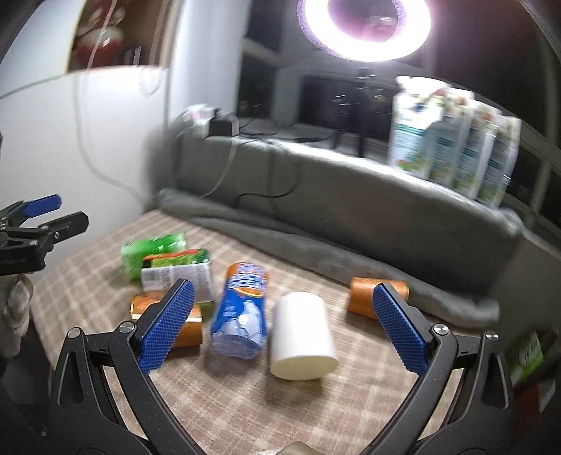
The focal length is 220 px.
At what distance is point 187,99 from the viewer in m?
0.527

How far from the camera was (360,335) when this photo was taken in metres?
0.267

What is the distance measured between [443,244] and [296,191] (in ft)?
0.938

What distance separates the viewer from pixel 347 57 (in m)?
0.334

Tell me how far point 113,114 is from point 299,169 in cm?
46.2

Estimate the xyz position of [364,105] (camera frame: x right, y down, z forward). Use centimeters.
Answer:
(16.6, -23.2, 36.5)

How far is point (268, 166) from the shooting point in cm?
40.0

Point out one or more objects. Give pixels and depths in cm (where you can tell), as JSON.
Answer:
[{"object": "grey blanket", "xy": [350, 217], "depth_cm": 36.2}, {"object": "glaring ring light", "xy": [364, 31]}, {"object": "blue-labelled plastic bottle", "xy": [242, 315], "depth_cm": 21.3}]

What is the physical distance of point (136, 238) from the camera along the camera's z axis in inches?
15.60

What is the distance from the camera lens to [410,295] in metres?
0.299

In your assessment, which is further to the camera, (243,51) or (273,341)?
(243,51)

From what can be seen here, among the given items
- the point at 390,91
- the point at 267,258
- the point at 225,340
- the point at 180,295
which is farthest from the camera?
the point at 390,91

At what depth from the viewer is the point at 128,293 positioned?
26.8cm

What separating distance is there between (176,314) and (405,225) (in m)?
0.348

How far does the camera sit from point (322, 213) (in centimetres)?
38.5

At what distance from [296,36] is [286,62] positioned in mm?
175

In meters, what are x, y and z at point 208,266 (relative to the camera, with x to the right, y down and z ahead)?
(-0.092, 0.057, 0.259)

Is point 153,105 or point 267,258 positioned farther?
point 153,105
